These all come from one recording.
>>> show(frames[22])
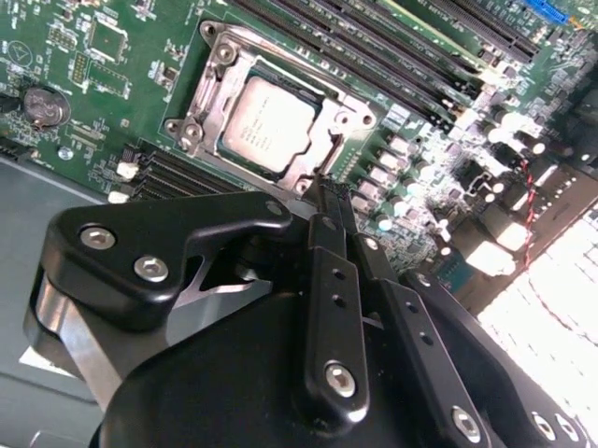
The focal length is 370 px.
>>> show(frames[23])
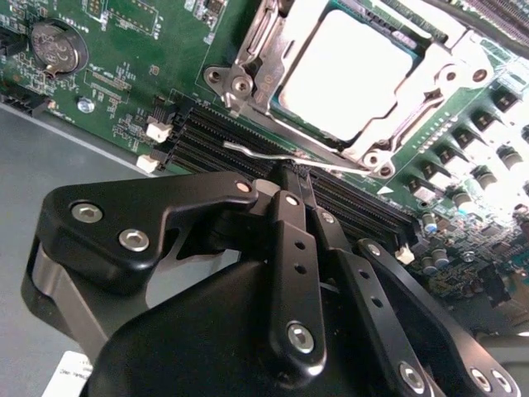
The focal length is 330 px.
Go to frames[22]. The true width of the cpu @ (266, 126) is 0.044 m.
